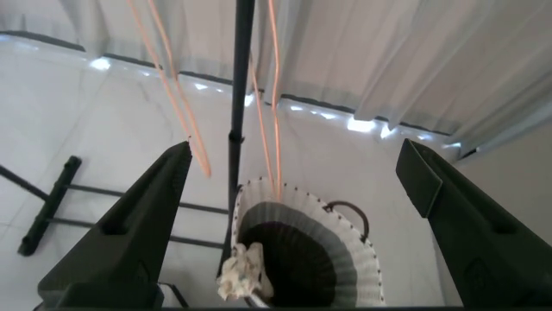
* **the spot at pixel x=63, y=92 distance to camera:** 1.35 m
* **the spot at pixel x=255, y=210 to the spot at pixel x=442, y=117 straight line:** 1.21 m
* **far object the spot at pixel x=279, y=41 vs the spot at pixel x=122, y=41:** The spot at pixel x=122, y=41
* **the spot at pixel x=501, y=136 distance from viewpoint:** 1.17 m
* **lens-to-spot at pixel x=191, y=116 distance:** 1.38 m
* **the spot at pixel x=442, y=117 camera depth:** 1.51 m
